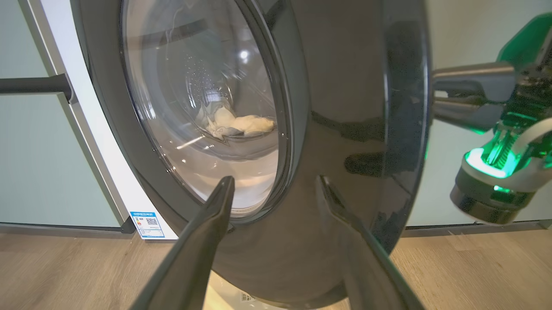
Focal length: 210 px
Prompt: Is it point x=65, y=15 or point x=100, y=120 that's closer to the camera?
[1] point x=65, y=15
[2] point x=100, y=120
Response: [1]

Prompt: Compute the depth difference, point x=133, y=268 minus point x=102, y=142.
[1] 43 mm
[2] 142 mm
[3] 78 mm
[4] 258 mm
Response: [2]

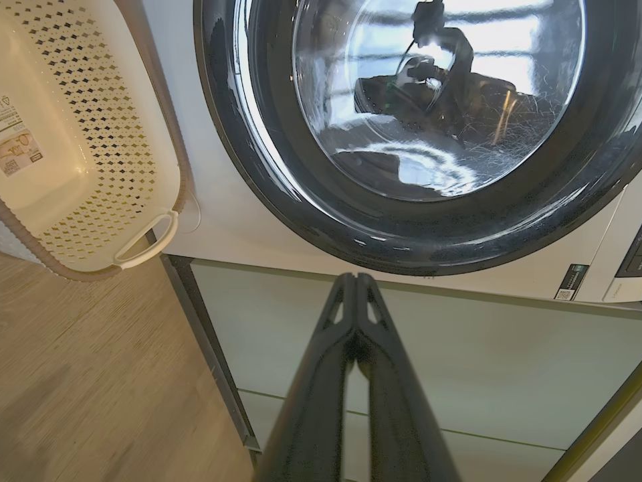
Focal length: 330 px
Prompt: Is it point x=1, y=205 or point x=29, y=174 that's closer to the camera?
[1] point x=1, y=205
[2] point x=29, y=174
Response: [1]

